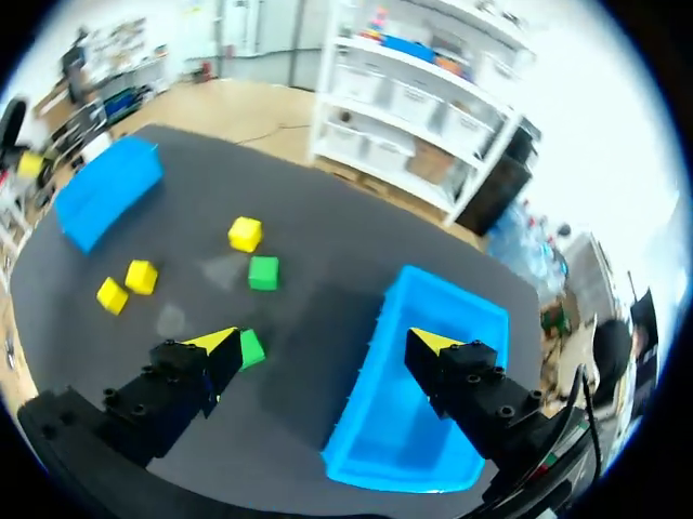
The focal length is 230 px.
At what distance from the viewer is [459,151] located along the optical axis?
1.103 m

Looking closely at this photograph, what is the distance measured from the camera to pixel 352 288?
292mm

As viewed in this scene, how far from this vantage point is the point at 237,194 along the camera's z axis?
34.8cm

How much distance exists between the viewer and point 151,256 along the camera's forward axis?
10.01 inches

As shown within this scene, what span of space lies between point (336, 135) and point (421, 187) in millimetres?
674

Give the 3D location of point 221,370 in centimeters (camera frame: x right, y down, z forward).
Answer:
(-4.6, 4.8, 7.7)

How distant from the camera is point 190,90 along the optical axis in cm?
243.7

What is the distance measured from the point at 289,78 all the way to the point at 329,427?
3.805 metres

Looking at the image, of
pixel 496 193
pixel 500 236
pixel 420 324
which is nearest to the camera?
pixel 420 324

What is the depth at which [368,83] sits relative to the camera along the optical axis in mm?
1049

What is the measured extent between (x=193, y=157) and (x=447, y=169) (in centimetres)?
149.9

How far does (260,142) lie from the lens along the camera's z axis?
1669 millimetres

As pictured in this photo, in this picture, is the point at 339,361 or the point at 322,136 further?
the point at 322,136

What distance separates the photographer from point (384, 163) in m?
1.408

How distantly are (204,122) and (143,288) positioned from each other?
2.372m

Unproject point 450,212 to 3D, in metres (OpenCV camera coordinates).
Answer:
(0.826, -0.283, 1.440)

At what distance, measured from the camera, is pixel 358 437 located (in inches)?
7.32

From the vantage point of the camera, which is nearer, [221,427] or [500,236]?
[221,427]

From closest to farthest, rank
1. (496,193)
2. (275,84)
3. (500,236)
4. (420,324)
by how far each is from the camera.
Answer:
(420,324) < (496,193) < (500,236) < (275,84)

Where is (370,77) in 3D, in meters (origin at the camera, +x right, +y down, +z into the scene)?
(0.215, -1.000, 1.009)

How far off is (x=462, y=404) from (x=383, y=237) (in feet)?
1.020

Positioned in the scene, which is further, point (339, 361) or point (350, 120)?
point (350, 120)

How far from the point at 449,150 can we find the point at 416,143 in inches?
11.07
